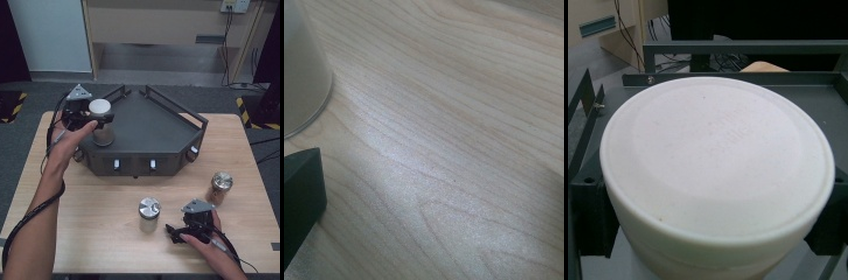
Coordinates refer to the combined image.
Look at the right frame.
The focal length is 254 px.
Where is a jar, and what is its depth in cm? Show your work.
Location: (715, 175)
Endpoints: (604, 178), (834, 178)
Span in the image = 834 - 604 = 230 px
Real span ≈ 5.5 cm
Depth = focal length · real span / span in the image = 254 · 5.5 / 230 = 6.1 cm
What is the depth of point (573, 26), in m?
1.341
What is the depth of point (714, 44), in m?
0.283
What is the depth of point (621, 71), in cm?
181.8
